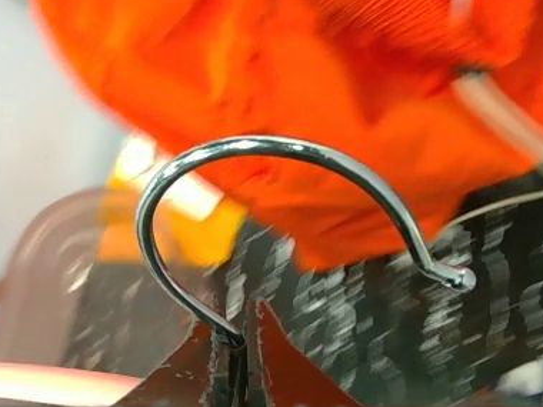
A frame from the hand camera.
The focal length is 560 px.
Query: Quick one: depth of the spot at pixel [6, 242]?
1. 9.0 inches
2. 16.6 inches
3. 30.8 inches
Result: 3.
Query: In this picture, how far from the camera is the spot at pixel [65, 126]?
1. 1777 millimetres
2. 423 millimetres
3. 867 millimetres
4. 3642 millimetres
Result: 3.
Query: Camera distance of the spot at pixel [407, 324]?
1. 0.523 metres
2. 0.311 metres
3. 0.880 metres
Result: 1.
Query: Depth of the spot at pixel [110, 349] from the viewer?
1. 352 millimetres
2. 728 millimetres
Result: 2.
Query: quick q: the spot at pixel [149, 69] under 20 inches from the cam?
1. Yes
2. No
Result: 1.
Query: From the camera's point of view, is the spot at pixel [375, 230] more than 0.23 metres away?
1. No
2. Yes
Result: 2.
